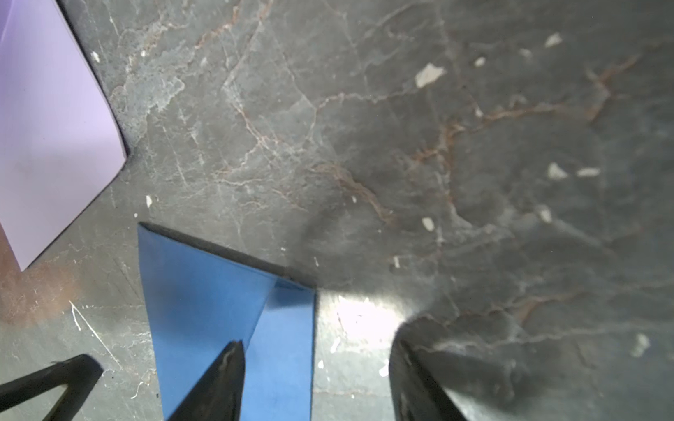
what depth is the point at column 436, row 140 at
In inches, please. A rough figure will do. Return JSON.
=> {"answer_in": 3}
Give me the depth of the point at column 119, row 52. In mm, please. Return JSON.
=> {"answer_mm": 114}
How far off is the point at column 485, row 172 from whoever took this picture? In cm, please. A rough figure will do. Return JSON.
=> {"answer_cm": 7}
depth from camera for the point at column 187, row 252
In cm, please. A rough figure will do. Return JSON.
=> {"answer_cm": 13}
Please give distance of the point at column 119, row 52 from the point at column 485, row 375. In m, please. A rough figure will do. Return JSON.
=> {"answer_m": 0.18}
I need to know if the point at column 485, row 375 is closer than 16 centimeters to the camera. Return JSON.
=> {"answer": true}
